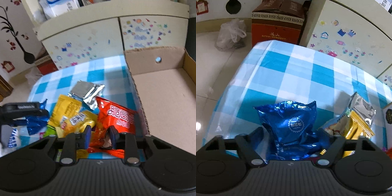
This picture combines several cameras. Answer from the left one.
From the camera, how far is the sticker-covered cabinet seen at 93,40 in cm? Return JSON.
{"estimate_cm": 33.7}
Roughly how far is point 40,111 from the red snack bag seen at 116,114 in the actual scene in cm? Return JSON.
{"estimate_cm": 15.5}
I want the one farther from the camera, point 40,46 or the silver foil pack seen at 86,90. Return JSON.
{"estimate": "point 40,46"}
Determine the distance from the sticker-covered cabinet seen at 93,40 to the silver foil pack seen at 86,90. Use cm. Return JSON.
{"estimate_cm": 18.1}
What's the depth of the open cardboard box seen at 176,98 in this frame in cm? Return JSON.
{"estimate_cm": 21.8}
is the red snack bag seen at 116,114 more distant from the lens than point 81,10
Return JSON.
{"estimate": false}
